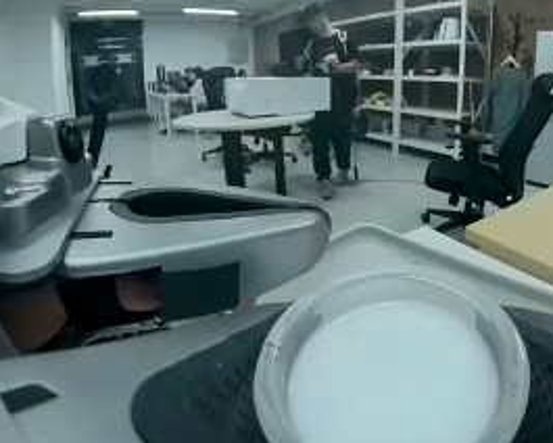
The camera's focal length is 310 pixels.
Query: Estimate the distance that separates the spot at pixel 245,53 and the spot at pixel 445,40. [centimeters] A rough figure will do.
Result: 477 cm
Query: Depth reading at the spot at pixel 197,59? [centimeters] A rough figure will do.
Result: 633 cm
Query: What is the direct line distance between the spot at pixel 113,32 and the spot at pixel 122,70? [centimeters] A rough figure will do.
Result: 83 cm
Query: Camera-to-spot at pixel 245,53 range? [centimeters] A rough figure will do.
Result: 635 cm
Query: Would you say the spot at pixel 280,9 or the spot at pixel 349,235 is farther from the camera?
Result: the spot at pixel 280,9
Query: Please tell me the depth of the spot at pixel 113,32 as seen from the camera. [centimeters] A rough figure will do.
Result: 634 cm
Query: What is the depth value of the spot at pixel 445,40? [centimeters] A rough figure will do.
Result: 262 cm
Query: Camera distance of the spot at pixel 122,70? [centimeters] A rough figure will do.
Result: 677 cm
